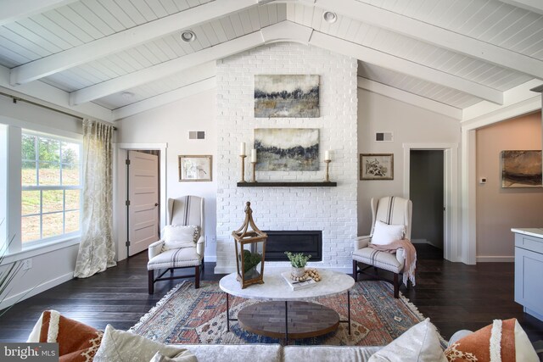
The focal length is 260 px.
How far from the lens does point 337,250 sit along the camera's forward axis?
12.8 ft

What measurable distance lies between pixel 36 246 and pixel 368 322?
3.92 m

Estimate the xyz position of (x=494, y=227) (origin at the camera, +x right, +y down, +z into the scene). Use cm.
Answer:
(366, 77, 423)

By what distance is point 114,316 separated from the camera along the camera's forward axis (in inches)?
100

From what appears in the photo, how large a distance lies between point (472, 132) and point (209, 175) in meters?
4.37

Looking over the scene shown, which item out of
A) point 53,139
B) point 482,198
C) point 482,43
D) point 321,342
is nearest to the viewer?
point 321,342

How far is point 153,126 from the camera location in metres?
4.41

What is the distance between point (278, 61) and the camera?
3922 millimetres

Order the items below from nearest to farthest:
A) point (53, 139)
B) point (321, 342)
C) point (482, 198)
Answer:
point (321, 342), point (53, 139), point (482, 198)

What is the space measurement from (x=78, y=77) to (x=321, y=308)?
397 cm

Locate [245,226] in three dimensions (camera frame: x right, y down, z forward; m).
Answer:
(-0.23, 0.40, 2.24)

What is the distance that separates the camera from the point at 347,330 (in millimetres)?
2277

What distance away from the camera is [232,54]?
3809 millimetres

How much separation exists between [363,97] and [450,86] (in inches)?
48.2

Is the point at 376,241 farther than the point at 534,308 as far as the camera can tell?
Yes

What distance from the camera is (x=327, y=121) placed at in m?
3.92

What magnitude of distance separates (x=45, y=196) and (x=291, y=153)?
3.34 metres

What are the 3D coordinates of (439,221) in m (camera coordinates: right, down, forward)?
(3.39, 0.82, 5.21)

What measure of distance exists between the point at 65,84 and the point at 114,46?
1169mm

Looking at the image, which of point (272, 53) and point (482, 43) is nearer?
point (482, 43)

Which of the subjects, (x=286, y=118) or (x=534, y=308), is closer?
(x=534, y=308)

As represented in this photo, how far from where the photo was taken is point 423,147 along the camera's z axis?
14.1 feet

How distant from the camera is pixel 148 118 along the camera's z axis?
14.5 ft
